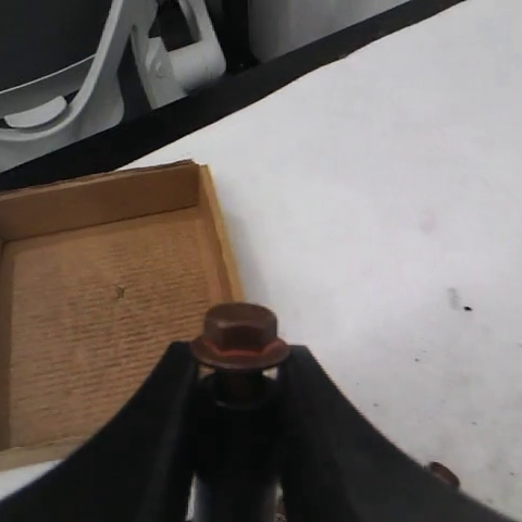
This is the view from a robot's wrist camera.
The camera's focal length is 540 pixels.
the depth move for the rusty hex-head bolt at <238, 342> to reach the cardboard box at <82, 274>, relative to the camera, is farther
direction to move the cardboard box at <82, 274> to reach the rusty hex-head bolt at <238, 342>, left or right: right
